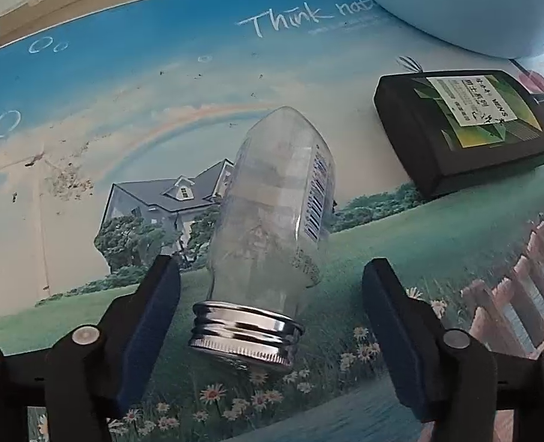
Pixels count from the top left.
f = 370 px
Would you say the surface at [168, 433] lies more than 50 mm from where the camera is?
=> yes
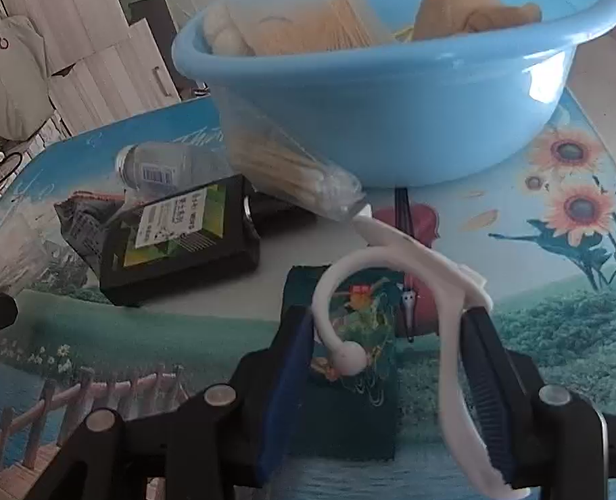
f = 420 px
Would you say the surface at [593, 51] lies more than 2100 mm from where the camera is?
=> no
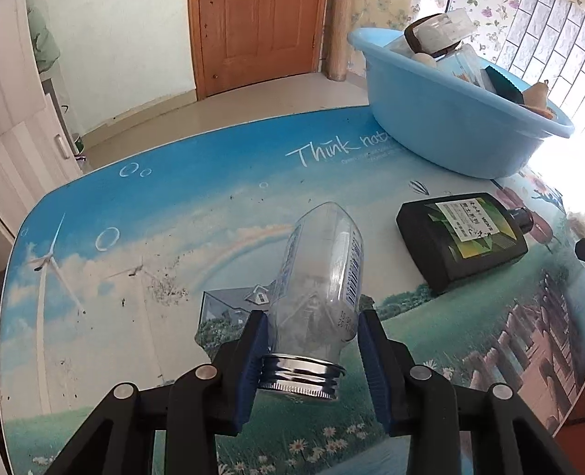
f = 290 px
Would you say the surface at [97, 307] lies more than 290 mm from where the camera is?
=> no
